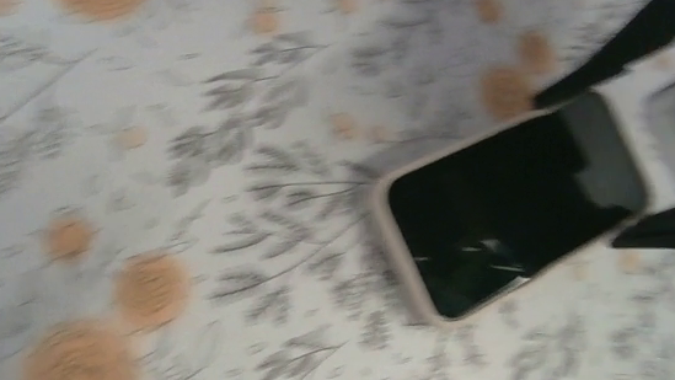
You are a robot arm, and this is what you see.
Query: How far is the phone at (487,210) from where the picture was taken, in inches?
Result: Approx. 10.1 inches
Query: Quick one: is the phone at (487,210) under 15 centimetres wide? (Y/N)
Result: Y
